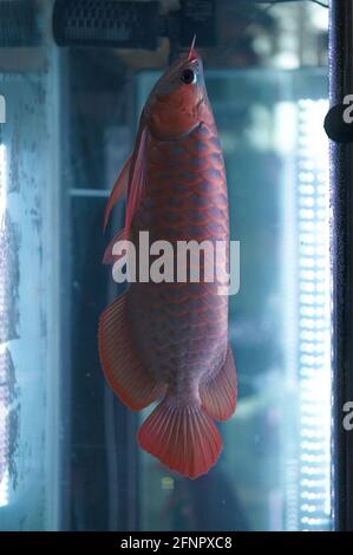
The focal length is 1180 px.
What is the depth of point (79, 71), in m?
1.650
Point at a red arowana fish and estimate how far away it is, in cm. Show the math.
Position in the image: (174, 314)
Edge pixels: (174, 63), (174, 467)
Size in the image = 467 - 63 = 404 px
True size ≈ 45.0 cm
Depth = focal length × true size / size in the image = 1180 × 45.0 / 404 = 131.4 cm
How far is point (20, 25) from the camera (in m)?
1.521
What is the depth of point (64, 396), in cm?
166.1
